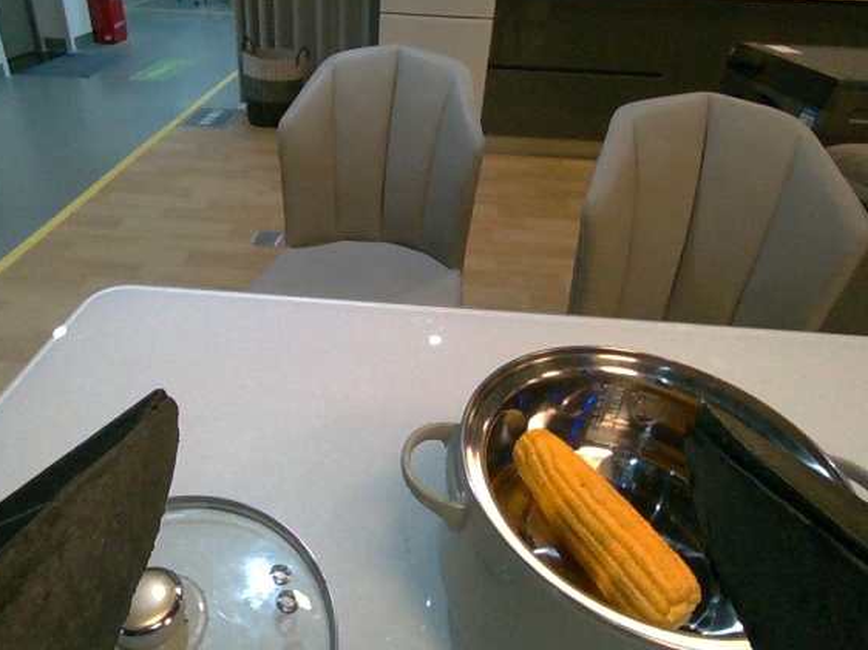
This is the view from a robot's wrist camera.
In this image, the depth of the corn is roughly 0.382 m.
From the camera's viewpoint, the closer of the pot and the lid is the pot.
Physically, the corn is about 0.150 m in length.
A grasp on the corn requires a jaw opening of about 0.049 m.
